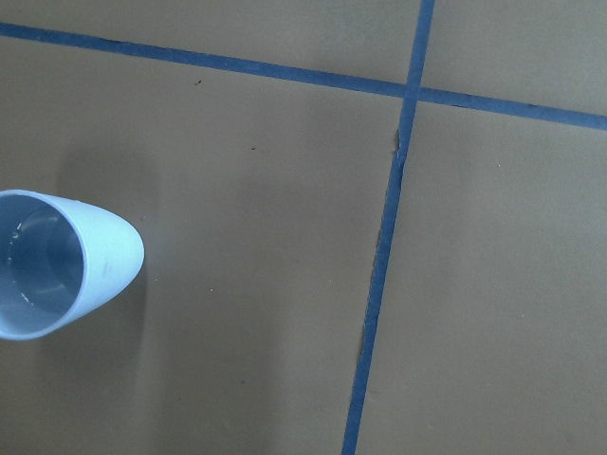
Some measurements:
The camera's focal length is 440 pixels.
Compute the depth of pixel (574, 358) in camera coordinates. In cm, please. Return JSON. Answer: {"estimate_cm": 32.4}
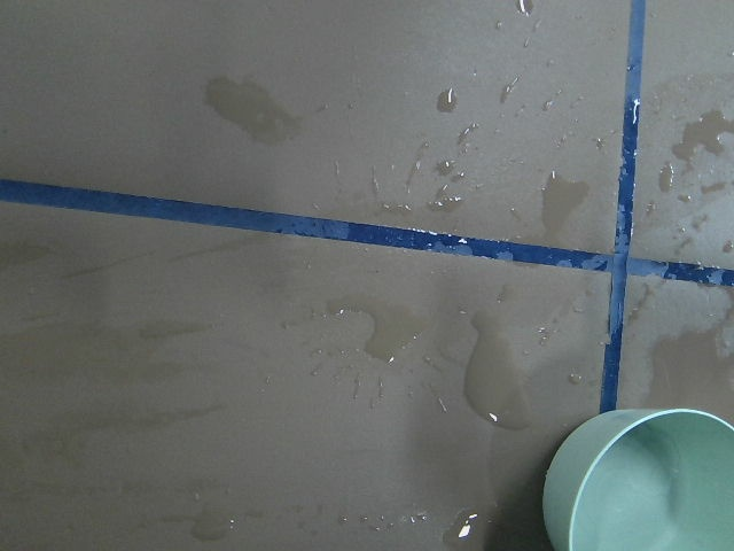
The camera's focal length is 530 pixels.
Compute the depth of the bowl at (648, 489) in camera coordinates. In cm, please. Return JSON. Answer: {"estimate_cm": 30.8}
